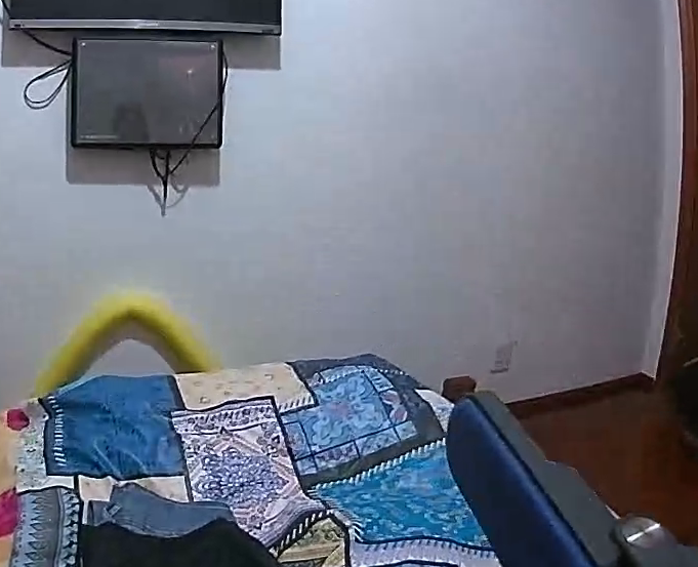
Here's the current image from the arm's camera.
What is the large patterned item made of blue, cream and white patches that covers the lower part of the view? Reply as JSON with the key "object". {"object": "patchwork bedspread"}
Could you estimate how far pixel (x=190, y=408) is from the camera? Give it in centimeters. 97.5
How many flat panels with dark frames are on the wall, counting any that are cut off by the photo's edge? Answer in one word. Two
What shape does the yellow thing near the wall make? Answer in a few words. A curved arch
